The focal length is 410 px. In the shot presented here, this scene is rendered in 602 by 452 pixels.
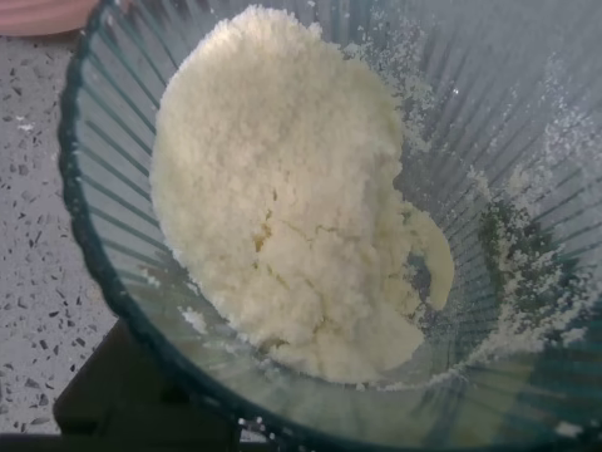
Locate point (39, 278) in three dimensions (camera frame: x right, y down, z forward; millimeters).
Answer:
(-95, 19, 154)

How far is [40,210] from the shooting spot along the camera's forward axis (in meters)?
0.16

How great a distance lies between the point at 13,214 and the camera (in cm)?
15.7

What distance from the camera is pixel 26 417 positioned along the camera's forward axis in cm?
14.5

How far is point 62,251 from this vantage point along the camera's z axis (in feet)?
0.51

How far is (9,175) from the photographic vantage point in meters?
0.16

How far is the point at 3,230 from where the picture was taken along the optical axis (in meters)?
0.16

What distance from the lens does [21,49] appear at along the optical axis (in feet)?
0.56

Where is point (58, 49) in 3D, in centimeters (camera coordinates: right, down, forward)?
(-9.8, -7.1, 17.0)

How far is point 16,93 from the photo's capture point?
16.6 centimetres

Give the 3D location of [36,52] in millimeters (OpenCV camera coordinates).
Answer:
(-105, -70, 170)

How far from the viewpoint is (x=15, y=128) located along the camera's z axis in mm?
163
